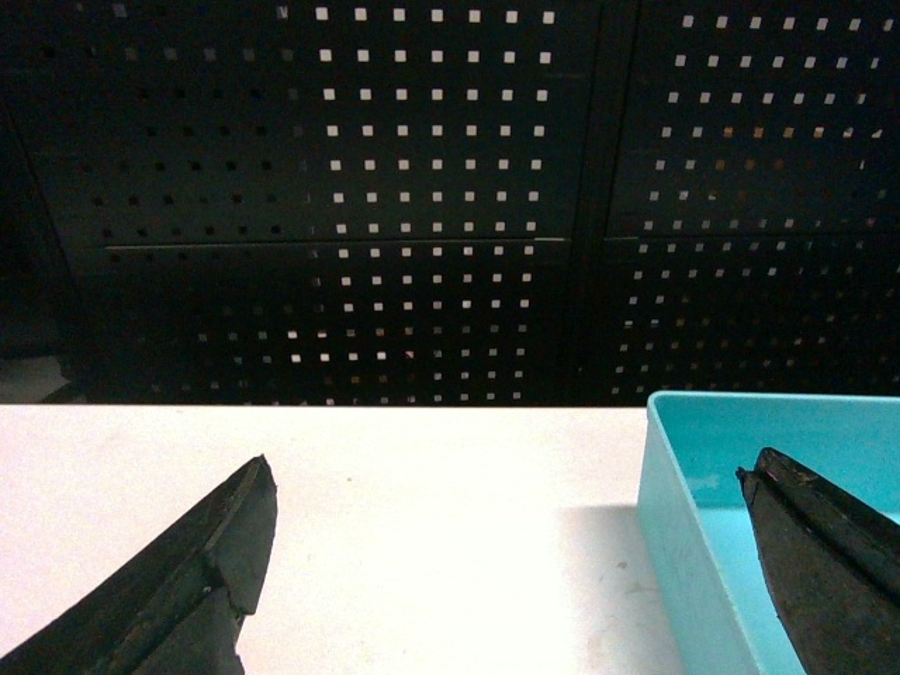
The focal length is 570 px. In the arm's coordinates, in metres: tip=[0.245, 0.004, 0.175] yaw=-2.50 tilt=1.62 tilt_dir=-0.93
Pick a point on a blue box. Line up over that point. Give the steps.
Blue box: pixel (720, 608)
Going straight down, the gripper lands: below the picture
Gap right in the picture ≈ 0.102 m
Gap up in the picture ≈ 0.087 m
Picture right, in the arm's axes = (cos(yaw), sin(yaw)) = (cos(-2.50), sin(-2.50)) = (-0.801, -0.598)
Picture up, in the arm's axes = (-sin(yaw), cos(yaw)) = (0.598, -0.801)
Move = gap right · picture right + gap up · picture up = 0.102 · (-0.801, -0.598) + 0.087 · (0.598, -0.801) = (-0.030, -0.131) m
Target = tip + move = (0.245, 0.004) + (-0.030, -0.131) = (0.215, -0.127) m
Distance to move = √((-0.030)² + (-0.131)²) = 0.134 m
Lined up already (within 0.02 m)? 0.134 ≥ 0.02, so no
